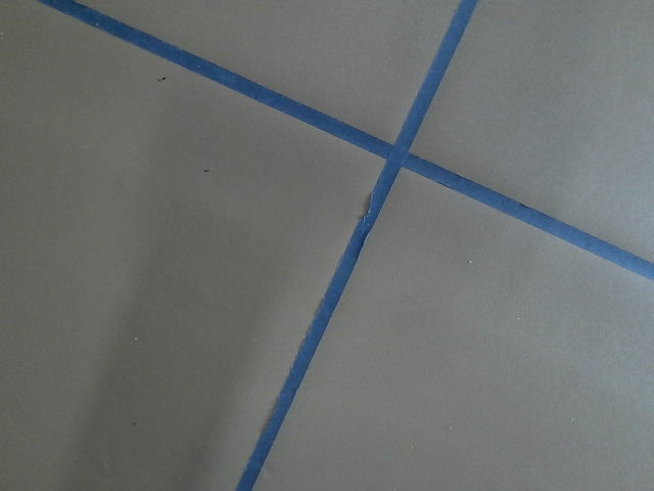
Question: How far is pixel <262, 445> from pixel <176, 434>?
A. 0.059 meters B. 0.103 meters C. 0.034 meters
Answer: A

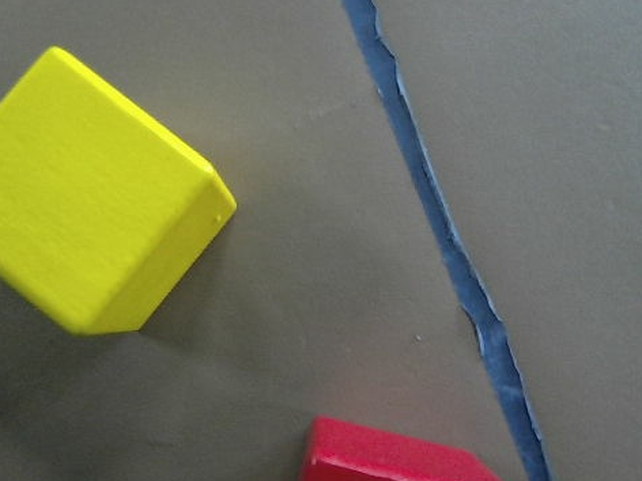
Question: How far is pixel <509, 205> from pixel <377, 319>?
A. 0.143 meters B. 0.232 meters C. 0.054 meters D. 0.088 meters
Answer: C

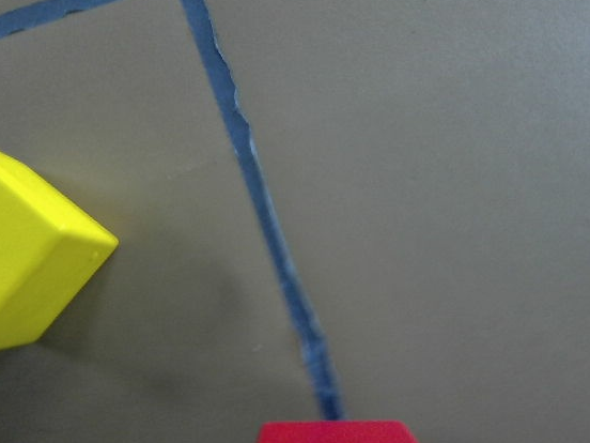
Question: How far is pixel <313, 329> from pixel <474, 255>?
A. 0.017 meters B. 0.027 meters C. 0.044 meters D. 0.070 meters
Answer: D

